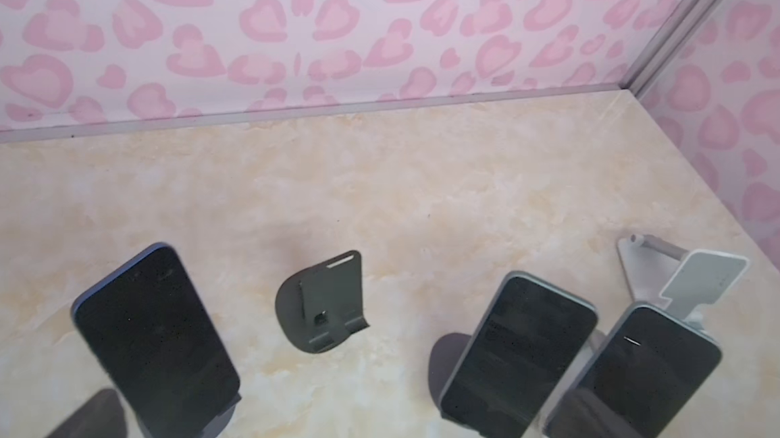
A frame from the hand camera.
In the left-right direction, the phone @ 533,333 is displaced from the claw by 15.5 cm right.
In the gripper's forward direction, the gap from the tips to the phone @ 533,333 measures 19.3 cm.
Depth-wise, along the approach, the dark stand @ 321,296 lies in front of the fingers by 24.5 cm.
For the fingers to line up with the dark stand @ 321,296, the hand should shift 1.1 cm left.
